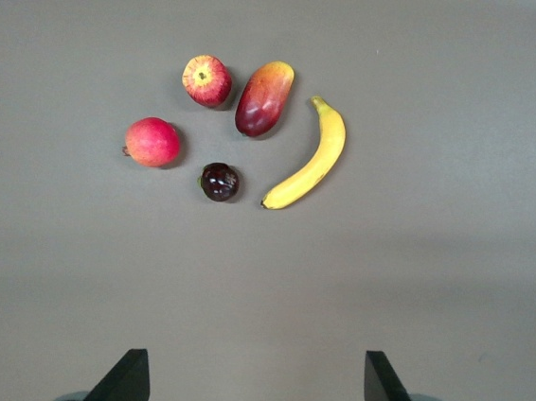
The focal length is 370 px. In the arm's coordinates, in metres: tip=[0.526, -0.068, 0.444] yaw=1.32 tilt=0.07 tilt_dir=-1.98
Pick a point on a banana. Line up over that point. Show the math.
Banana: pixel (313, 159)
Spot straight below the gripper: (292, 247)
Error right in the image ≈ 0.035 m
Error up in the image ≈ 0.140 m
Image right, in the arm's axes = (cos(yaw), sin(yaw)) = (cos(1.32), sin(1.32)) = (0.248, 0.969)
Image up, in the arm's axes = (-sin(yaw), cos(yaw)) = (-0.969, 0.248)
Move = error right × image right + error up × image up = 0.035 × (0.248, 0.969) + 0.140 × (-0.969, 0.248) = (-0.127, 0.069) m
Goal = tip + move = (0.526, -0.068) + (-0.127, 0.069) = (0.399, 0.001) m
Distance to move = √((-0.127)² + 0.069²) = 0.145 m
Already lined up (within 0.02 m)? 0.145 ≥ 0.02, so no
